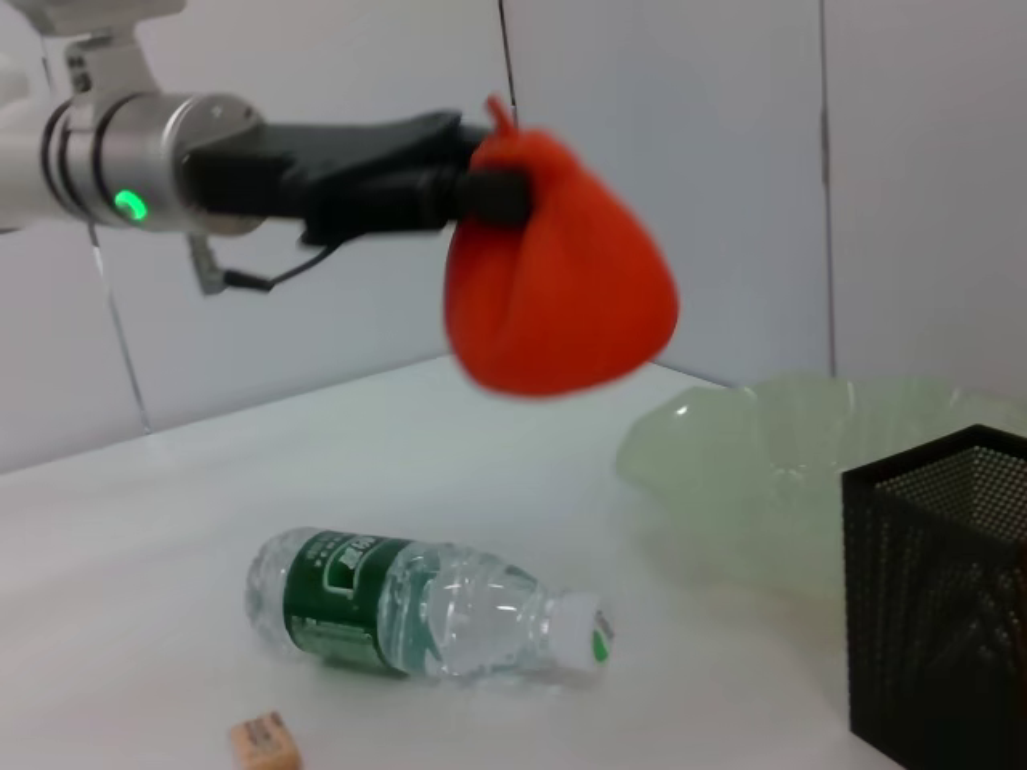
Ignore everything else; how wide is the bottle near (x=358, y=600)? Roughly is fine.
6 cm
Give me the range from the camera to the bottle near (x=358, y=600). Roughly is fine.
44 cm
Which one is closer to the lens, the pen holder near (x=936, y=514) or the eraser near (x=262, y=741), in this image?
The pen holder
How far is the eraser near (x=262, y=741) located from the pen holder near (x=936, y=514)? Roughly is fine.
28 cm
